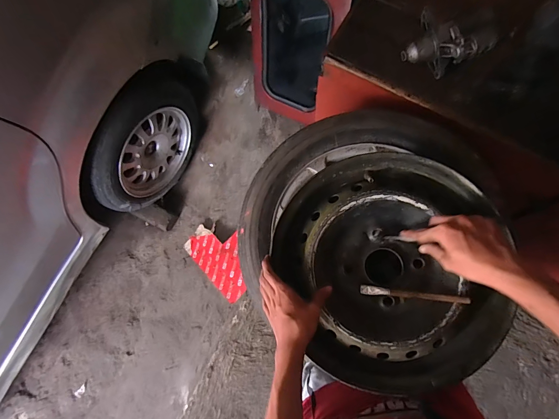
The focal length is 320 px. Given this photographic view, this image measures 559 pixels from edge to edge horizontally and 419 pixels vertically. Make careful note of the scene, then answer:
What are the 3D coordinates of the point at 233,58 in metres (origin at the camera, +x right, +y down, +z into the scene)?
(-0.236, -0.779, 1.655)

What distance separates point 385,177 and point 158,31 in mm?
938

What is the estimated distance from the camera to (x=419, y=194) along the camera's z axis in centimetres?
56.3

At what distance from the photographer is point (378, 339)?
0.53 metres

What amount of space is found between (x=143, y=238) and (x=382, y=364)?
4.239 feet

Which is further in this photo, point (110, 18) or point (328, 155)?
point (110, 18)

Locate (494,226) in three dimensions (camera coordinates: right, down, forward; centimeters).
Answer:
(28.7, 2.2, 43.0)

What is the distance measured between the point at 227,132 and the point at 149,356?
1.09m

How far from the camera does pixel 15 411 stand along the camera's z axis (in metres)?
1.37

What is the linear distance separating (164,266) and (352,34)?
1220 millimetres

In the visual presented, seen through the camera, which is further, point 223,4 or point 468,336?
point 223,4

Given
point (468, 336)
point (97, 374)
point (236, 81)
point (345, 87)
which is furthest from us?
point (236, 81)

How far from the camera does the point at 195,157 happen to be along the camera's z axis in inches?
61.44

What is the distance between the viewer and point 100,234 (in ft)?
4.19

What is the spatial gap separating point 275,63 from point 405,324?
1.08 m

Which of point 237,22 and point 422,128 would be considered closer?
point 422,128

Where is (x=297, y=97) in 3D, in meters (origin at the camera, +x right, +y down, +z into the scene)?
(0.075, -0.462, 1.331)

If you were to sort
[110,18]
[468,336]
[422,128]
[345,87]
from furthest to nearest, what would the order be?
[110,18] → [345,87] → [422,128] → [468,336]

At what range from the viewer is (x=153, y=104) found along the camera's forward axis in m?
1.22

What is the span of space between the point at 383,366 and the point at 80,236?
1.12m

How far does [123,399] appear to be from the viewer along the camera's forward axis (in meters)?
1.37

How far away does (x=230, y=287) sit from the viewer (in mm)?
1363

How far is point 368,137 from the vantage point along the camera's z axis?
0.71m
